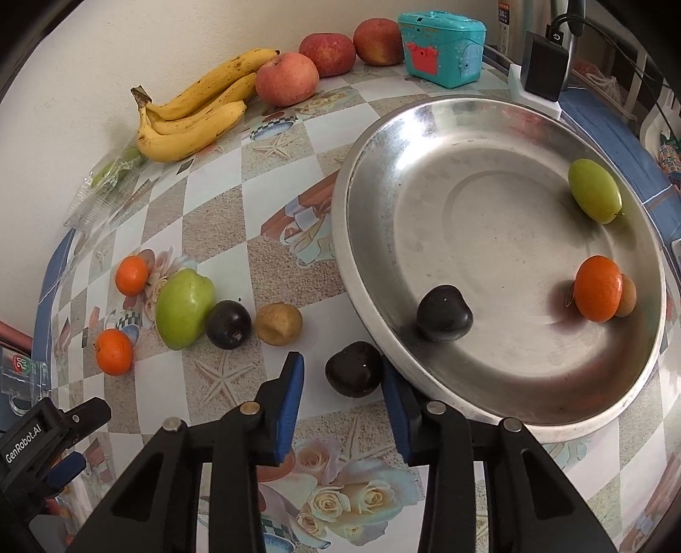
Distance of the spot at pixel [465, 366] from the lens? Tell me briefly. It's roughly 11.5 centimeters from the lens.
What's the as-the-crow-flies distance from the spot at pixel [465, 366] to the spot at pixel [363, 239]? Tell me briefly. approx 8.3 centimeters
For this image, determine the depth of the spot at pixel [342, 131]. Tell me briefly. Depth: 19.8 centimeters.
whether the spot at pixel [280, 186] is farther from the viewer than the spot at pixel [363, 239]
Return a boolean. true
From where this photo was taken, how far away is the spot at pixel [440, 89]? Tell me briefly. The depth is 20.4 centimeters.
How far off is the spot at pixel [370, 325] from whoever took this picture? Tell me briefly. The spot at pixel [370, 325] sits about 10.4 centimeters away.
